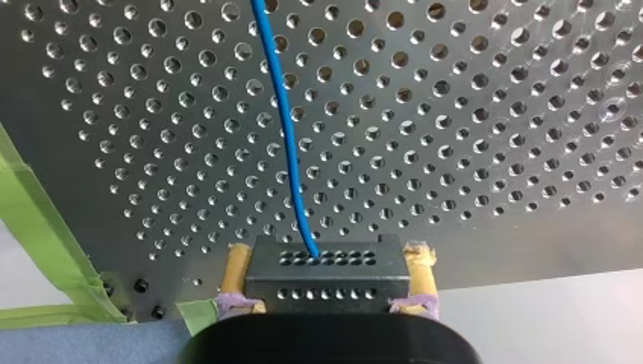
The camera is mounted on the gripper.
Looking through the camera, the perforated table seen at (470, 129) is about 10 in away.
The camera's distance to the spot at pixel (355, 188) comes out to 11 in.
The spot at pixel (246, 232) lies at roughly 12 in from the camera.
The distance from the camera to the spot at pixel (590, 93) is 10 in.
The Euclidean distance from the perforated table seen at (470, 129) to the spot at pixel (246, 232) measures 6 in.
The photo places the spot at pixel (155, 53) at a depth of 10 in.
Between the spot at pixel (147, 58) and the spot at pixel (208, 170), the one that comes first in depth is the spot at pixel (147, 58).
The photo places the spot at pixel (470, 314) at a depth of 14 in.
